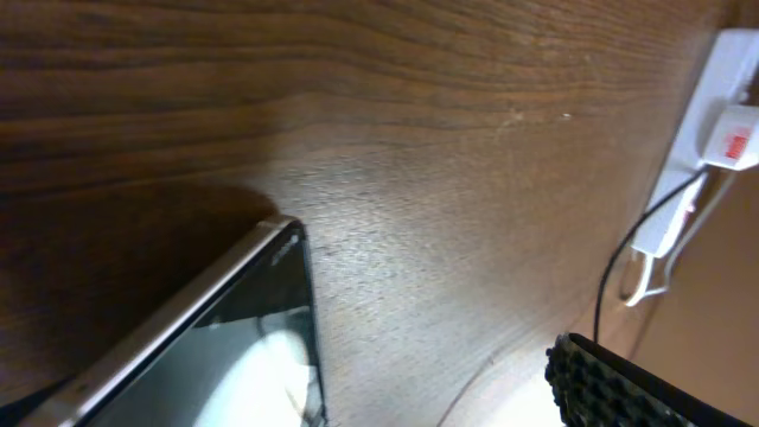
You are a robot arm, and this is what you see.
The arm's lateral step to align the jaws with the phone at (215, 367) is 0.04 m to the left.
